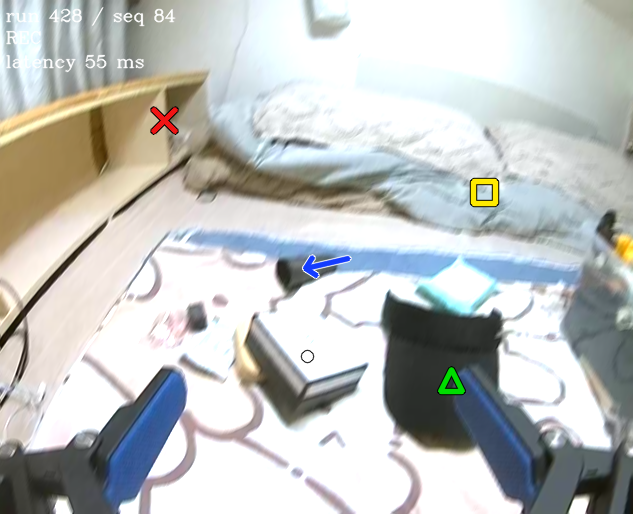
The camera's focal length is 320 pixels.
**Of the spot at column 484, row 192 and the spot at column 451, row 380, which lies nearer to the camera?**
spot at column 451, row 380

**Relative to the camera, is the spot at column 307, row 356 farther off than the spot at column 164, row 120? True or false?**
false

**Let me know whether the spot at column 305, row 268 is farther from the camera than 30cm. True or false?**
true

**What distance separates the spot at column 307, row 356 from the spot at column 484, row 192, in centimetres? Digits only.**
66.1

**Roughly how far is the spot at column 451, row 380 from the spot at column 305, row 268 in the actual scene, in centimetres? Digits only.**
27.5

